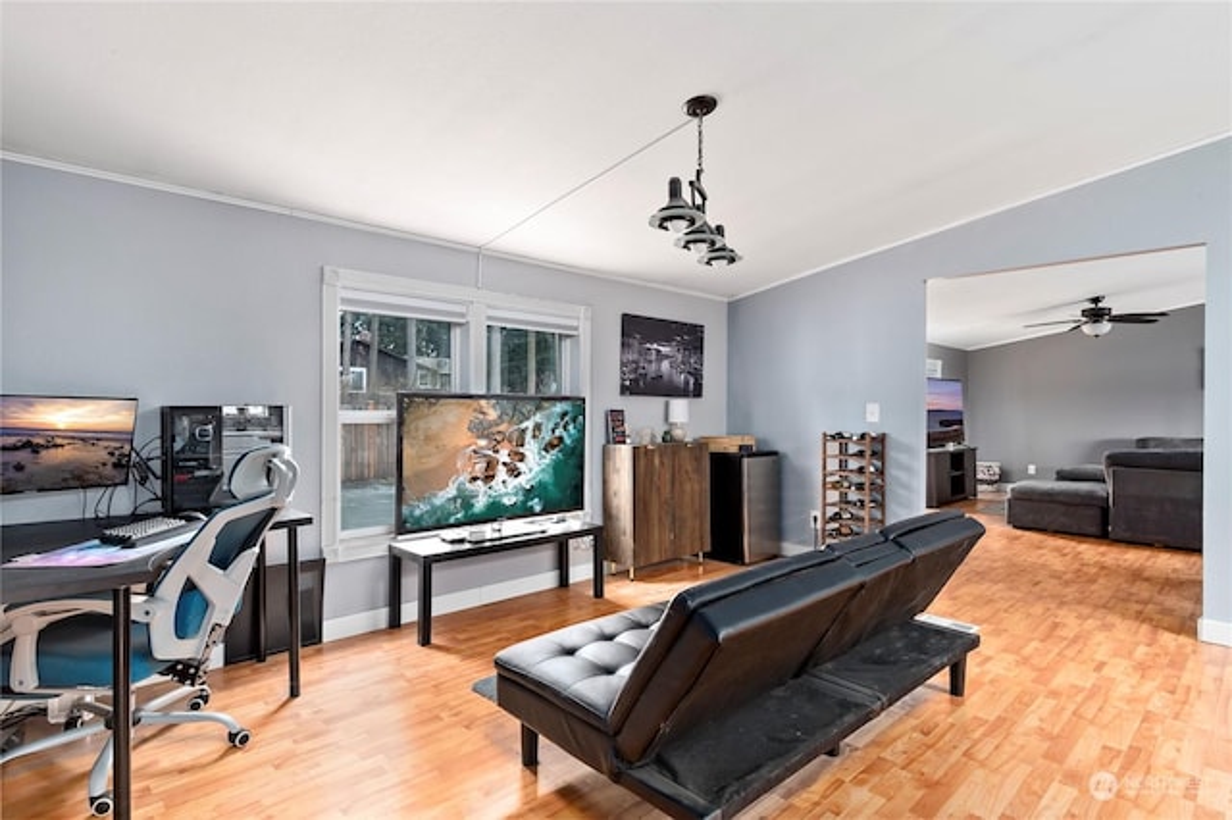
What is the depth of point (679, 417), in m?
5.121
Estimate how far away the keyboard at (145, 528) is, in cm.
233.2
